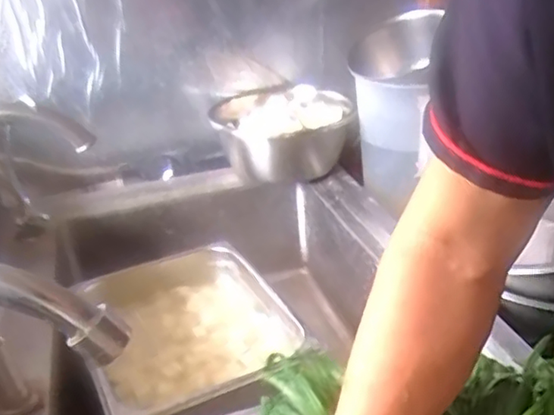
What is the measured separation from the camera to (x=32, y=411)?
60.0 centimetres

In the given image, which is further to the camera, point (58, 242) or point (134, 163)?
point (134, 163)

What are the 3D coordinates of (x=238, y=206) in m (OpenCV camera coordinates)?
(-0.067, -0.002, 1.063)

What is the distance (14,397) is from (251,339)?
1.065 ft

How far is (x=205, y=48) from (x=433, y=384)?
0.841 meters

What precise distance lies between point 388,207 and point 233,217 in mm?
285

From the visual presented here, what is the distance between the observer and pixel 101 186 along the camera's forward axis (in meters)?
1.101

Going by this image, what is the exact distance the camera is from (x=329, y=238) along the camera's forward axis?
3.331ft

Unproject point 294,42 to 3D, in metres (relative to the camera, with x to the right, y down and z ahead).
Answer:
(0.035, -0.328, 1.201)

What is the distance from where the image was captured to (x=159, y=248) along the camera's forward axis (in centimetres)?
102.2

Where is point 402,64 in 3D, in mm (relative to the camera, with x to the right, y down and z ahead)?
(214, -243, 1025)

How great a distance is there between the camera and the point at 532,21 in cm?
26.2

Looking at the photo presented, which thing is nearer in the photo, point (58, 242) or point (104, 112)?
point (58, 242)

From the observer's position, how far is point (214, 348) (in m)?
0.824

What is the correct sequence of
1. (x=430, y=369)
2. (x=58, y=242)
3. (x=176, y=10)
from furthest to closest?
1. (x=176, y=10)
2. (x=58, y=242)
3. (x=430, y=369)

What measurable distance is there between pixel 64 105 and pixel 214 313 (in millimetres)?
454

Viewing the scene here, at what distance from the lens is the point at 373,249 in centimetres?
84.5

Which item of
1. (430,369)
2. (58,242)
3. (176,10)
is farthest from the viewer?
(176,10)

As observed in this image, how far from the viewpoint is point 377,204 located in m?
0.942

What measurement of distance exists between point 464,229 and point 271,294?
569 millimetres

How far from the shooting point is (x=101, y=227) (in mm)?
987

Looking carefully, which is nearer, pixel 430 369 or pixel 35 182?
pixel 430 369

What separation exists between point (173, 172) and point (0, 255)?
400mm
